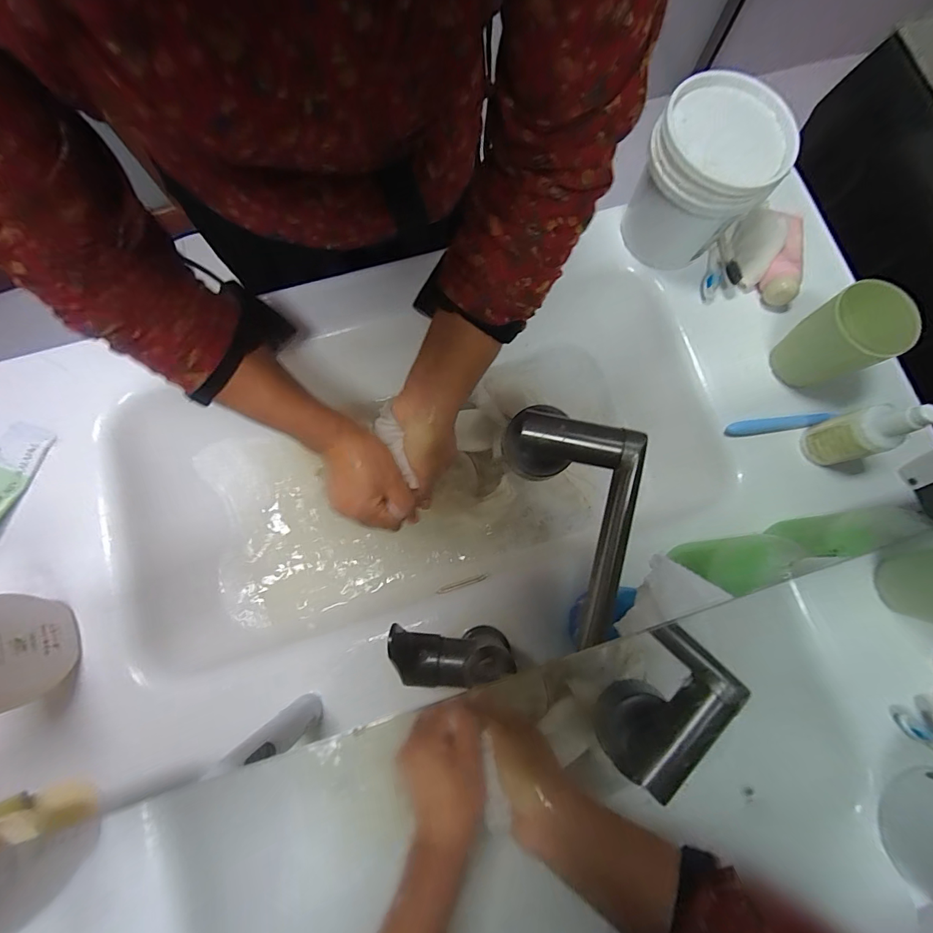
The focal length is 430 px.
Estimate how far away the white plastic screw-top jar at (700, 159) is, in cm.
45.4
